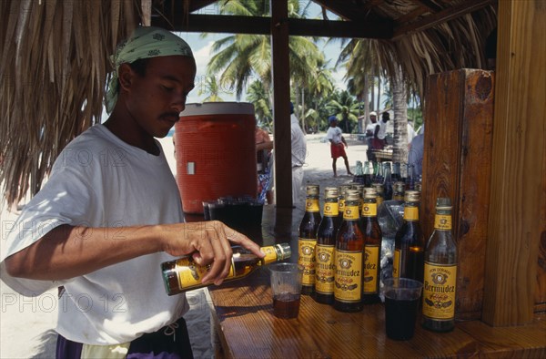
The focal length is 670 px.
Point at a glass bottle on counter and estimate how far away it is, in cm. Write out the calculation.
Pixel: (440, 272)
Edge pixels: (438, 331), (443, 198)
Size in pixels = sqrt((443 - 438)^2 + (331 - 198)^2) = 133 px
Real size: about 26.3 cm
Distance from the camera = focal length * real size / size in pixels = 670 * 26.3 / 133 = 132.5 cm
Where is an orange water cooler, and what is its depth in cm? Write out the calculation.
Pixel: (215, 153)
Edge pixels: (202, 212), (225, 102)
Size in pixels = sqrt((225 - 202)^2 + (212 - 102)^2) = 112 px
Real size: about 44.5 cm
Distance from the camera = focal length * real size / size in pixels = 670 * 44.5 / 112 = 266.2 cm
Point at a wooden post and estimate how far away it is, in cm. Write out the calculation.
Pixel: (460, 171)
Edge pixels: (455, 71), (468, 317)
Size in pixels = sqrt((468 - 455)^2 + (317 - 71)^2) = 246 px
Real size: about 50.8 cm
Distance from the camera = focal length * real size / size in pixels = 670 * 50.8 / 246 = 138.4 cm
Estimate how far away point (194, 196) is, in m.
2.714
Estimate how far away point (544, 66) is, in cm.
133.3
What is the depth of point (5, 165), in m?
2.034
